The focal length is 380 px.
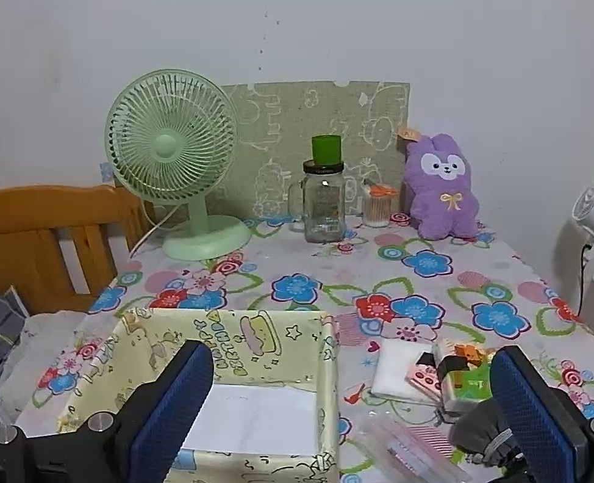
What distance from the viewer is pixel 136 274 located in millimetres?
605

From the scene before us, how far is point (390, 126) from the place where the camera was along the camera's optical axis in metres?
0.723

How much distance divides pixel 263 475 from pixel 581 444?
7.23 inches

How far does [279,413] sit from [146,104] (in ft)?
1.460

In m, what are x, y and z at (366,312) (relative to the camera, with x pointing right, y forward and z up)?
(0.088, 0.472, -0.091)

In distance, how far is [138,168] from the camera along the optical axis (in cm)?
53.5

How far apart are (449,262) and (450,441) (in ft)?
1.155

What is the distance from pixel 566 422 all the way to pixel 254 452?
0.917 ft

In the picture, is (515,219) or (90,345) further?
(515,219)

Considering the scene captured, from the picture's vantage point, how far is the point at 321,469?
186mm

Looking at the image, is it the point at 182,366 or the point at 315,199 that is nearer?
the point at 182,366

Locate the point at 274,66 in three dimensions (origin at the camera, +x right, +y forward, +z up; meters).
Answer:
(-0.052, 0.681, 0.341)

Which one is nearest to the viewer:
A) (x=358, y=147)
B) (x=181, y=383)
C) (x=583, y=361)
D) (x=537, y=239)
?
(x=181, y=383)

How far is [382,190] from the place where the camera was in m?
0.683

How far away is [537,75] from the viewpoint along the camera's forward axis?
25.61 inches

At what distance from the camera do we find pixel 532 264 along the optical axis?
0.844 metres

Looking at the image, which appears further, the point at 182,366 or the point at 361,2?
the point at 361,2

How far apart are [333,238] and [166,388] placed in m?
0.592

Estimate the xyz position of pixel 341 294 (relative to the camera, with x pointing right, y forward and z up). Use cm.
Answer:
(6.2, 51.7, -7.3)

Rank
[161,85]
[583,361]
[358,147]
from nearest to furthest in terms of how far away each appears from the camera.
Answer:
[583,361] → [161,85] → [358,147]

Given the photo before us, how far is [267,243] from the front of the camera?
68.8 cm

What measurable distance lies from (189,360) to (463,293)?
0.472 metres

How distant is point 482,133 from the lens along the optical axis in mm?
717
